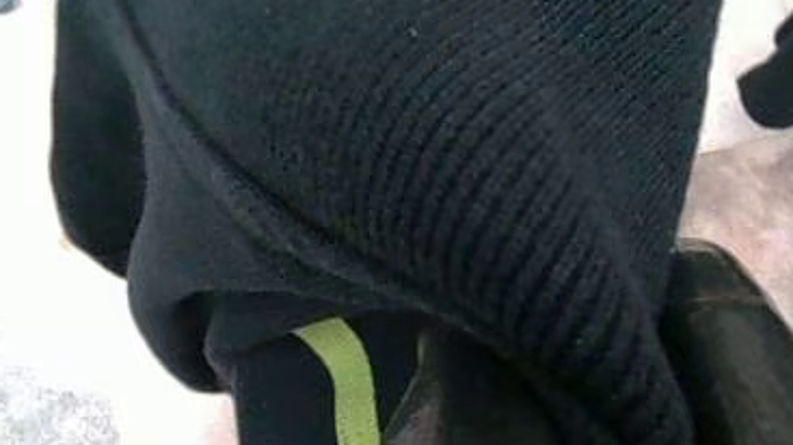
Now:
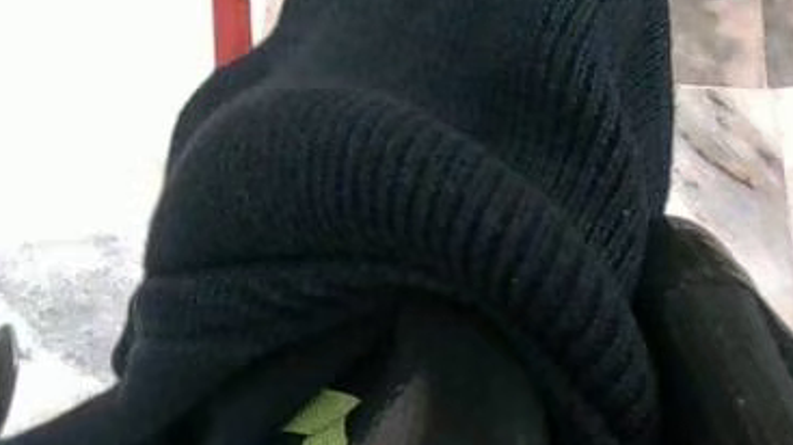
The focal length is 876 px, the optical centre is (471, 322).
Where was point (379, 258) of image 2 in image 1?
on the gripper
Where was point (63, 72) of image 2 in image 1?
out of view
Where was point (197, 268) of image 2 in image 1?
on the gripper
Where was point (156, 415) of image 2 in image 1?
on the gripper
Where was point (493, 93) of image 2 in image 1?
moved
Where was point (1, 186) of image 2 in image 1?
out of view
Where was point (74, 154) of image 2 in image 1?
out of view
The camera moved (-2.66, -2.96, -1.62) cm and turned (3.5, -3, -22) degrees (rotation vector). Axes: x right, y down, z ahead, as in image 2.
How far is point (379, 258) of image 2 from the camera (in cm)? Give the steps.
Match in image 1: it moves with the camera, so can't triangulate
Depth ≈ 7.1 cm
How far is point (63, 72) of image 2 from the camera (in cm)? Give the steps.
Match in image 1: out of view, so can't triangulate
Depth ≈ 90.0 cm
